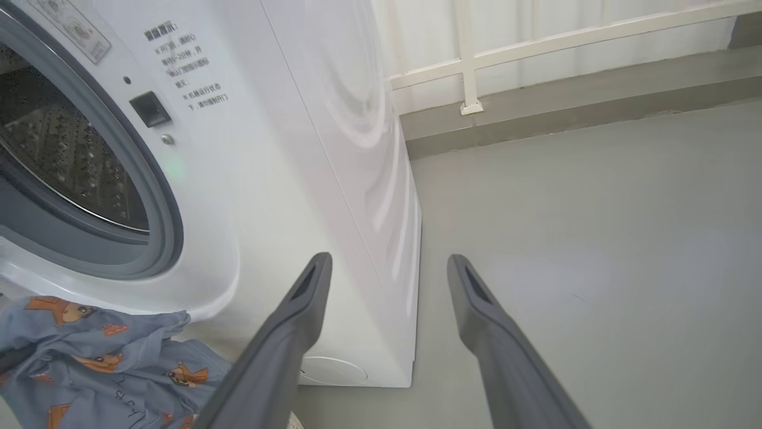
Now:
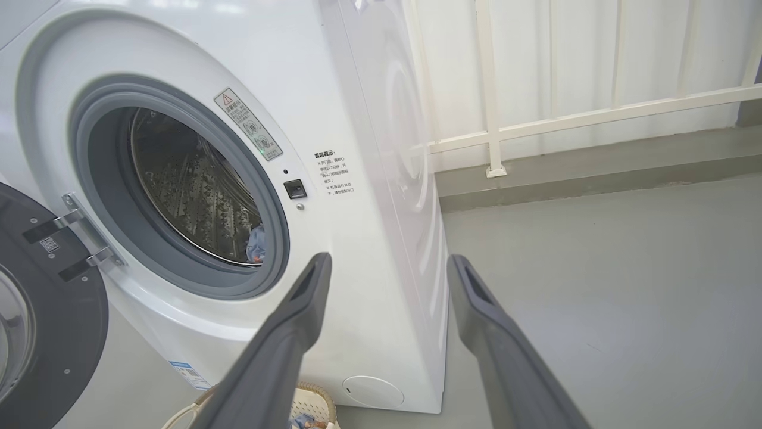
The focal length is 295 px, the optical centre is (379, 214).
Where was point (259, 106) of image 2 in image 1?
out of view
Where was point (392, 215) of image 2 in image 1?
[313, 145]
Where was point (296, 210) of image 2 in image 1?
[164, 147]
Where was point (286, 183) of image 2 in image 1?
[133, 102]
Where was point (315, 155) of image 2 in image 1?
[147, 35]
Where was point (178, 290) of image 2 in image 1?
[69, 272]
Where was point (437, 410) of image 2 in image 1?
[406, 384]
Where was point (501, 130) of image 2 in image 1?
[476, 57]
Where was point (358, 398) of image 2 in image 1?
[315, 377]
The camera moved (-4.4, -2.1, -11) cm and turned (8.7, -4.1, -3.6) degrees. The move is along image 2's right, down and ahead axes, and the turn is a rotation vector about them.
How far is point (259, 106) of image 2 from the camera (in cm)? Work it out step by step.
Same point in image 1: out of view, so can't triangulate
Depth by eye ≈ 28.1 cm
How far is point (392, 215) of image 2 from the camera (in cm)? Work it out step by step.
Same point in image 1: (313, 145)
Lens distortion: small
With the camera's turn undone = (313, 145) rotated by (-8.7, 4.1, 3.6) degrees = (339, 188)
Shift in x = 339 - 392 = -53 px
Pixels from centre = 339 - 379 = -40 px
Depth = (focal length · move right - pixels from centre · move ahead) / shift = (295 · (-4.4) - (-40) · (-11)) / (-53) = (-1298 - 440) / (-53) = -1738 / (-53) = 32.8 cm
